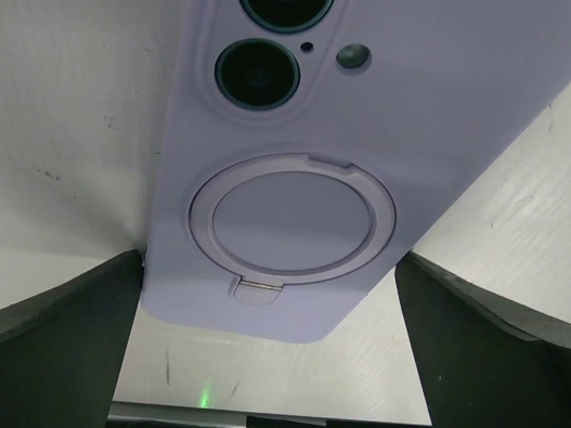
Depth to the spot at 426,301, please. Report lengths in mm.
124 mm

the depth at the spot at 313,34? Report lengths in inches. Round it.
3 in

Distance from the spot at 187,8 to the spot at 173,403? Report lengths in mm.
276 mm

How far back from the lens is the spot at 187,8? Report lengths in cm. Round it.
7 cm

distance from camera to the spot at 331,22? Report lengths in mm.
73 mm

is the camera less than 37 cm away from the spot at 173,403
yes

